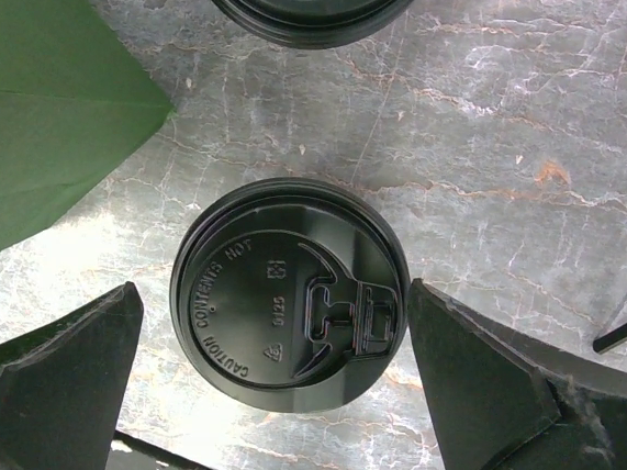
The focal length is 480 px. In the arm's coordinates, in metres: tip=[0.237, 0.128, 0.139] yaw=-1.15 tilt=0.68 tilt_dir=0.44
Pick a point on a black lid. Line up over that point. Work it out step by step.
Black lid: pixel (291, 278)
Where the gripper would land: (273, 280)
Gap right in the image ≈ 0.006 m
Gap up in the image ≈ 0.002 m
Image right, in the arm's axes = (cos(yaw), sin(yaw)) = (cos(-1.15), sin(-1.15)) = (0.408, -0.913)
Image up, in the arm's axes = (-sin(yaw), cos(yaw)) = (0.913, 0.408)
Move = gap right × image right + gap up × image up = 0.006 × (0.408, -0.913) + 0.002 × (0.913, 0.408) = (0.004, -0.005) m
Goal = tip + move = (0.237, 0.128) + (0.004, -0.005) = (0.241, 0.123) m
Length of the move = √(0.004² + (-0.005)²) = 0.006 m
Lined up to begin with (within 0.02 m)? 0.006 < 0.02, so yes
